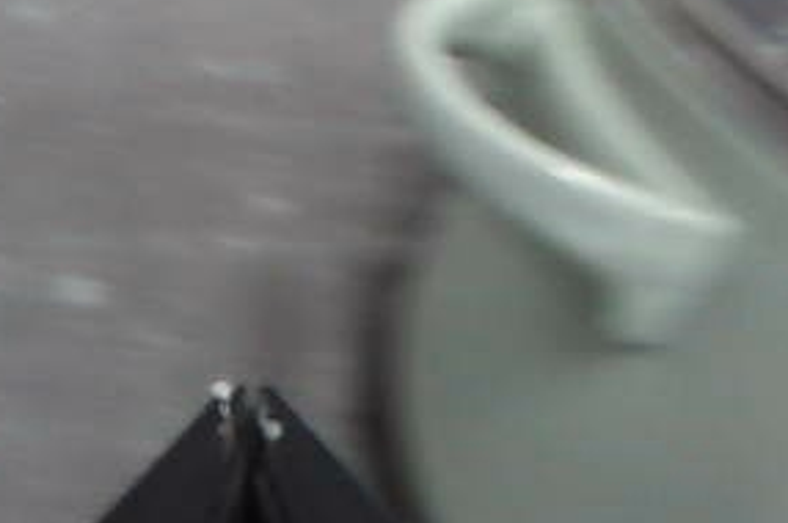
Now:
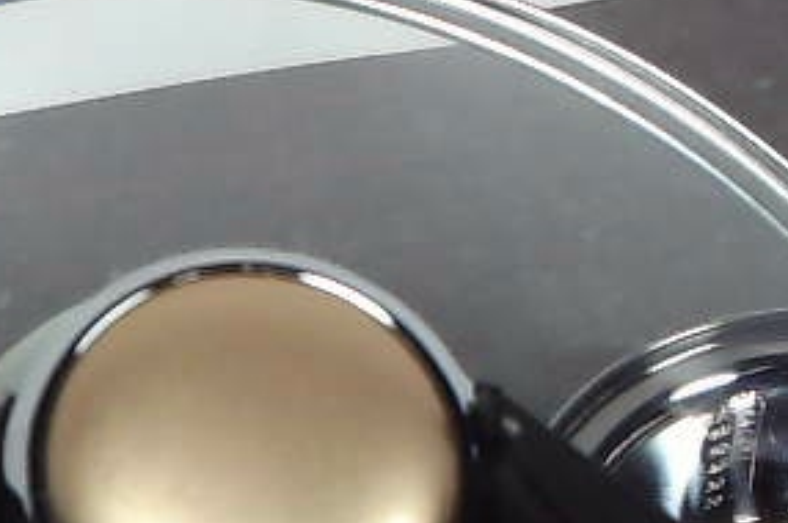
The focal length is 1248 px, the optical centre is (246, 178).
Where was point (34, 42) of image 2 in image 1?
out of view
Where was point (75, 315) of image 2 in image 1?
moved
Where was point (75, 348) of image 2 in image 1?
moved
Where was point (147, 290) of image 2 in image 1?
moved
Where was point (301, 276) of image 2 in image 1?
moved
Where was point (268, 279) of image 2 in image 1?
moved
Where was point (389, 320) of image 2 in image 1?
moved
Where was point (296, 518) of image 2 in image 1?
out of view
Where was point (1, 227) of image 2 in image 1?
out of view
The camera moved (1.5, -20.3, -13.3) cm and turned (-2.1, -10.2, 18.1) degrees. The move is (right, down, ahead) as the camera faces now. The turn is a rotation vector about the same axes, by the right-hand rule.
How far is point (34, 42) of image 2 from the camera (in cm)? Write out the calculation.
Same point in image 1: out of view, so can't triangulate
Estimated depth ≈ 85.0 cm
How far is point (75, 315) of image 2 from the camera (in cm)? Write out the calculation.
Same point in image 1: it moved, so can't triangulate
Estimated depth ≈ 11.4 cm
